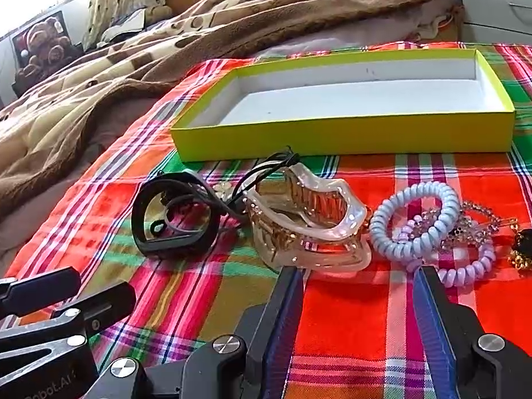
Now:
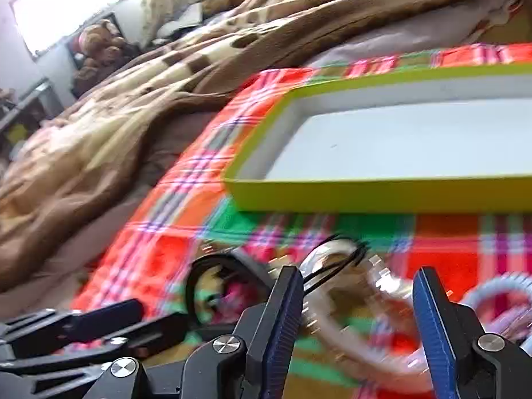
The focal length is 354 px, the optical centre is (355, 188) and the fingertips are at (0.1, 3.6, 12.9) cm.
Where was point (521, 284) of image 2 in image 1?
[432, 189]
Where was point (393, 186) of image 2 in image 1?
[320, 126]
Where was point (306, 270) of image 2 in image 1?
[245, 182]
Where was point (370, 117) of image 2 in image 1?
[301, 92]
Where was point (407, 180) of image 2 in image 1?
[332, 121]
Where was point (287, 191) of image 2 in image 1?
[229, 137]
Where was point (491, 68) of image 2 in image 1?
[410, 52]
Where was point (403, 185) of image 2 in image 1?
[329, 125]
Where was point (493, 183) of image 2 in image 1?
[404, 121]
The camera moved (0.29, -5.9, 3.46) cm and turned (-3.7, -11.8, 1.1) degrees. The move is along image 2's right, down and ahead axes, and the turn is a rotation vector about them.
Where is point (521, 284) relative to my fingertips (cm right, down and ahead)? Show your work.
In image 1: (432, 189)
Lens distortion: too large to triangulate
Estimated depth ≈ 15.0 cm
Right of the camera ≈ 7.9 cm
Down from the camera ≈ 4.5 cm
From the fingertips = (right, down, depth) - fingertips = (7.9, 4.5, 15.0) - (0.1, 3.6, 12.9) = (7.8, 0.9, 2.1) cm
Is that point where the fingertips would close? no
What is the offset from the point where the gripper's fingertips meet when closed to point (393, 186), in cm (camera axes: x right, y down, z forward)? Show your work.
In image 1: (320, 126)
Lens distortion: small
Without the rotation = (320, 126) rotated by (3.7, 11.8, -1.1) degrees = (392, 102)
Disparity in y = 102 - 186 = -84 px
Pixels from centre = 102 - 188 = -86 px
Depth = (focal length · move down - pixels from centre · move ahead) / disparity = (354 · (-5.9) - (-86) · 3.46) / (-84) = (-2088.6 - (-297.56)) / (-84) = -1791.04 / (-84) = 21.3 cm
Right of the camera = (x - centre x) · depth / focal length = (393 - 355) · 21.3 / 354 = 2.3 cm
Down from the camera = (y - centre y) · depth / focal length = (186 - 188) · 21.3 / 354 = -0.1 cm
From the fingertips = (right, down, depth) - fingertips = (2.3, -0.1, 21.3) - (0.1, 3.6, 12.9) = (2.2, -3.7, 8.4) cm
Is that point where the fingertips would close? no
